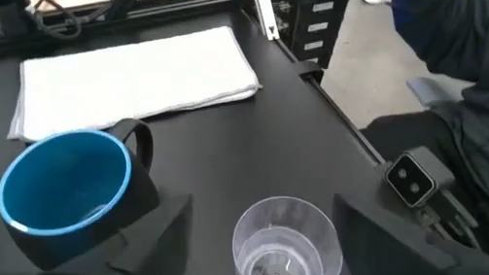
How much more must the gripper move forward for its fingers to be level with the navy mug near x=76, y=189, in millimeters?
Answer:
Roughly 131 millimeters ahead of the tips.
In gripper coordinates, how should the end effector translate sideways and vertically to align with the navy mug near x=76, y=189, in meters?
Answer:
Move 0.140 meters to the left and 0.058 meters down.
